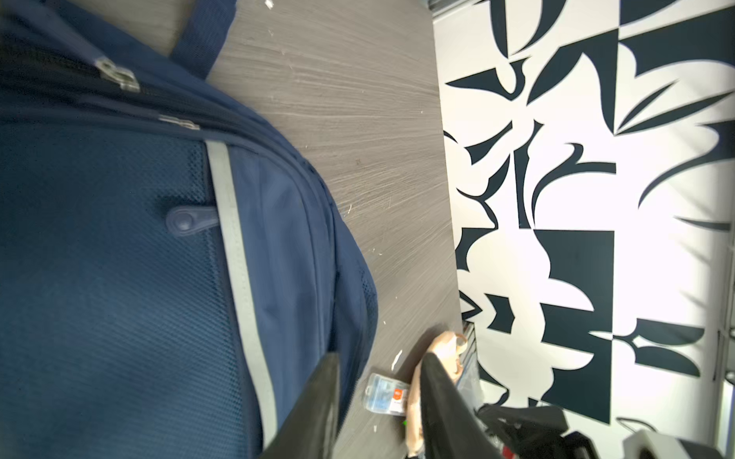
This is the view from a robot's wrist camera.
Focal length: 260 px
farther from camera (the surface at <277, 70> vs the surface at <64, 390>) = The surface at <277, 70>
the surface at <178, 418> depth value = 14.1 cm
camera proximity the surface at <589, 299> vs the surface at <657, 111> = The surface at <657, 111>
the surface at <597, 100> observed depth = 45.7 cm
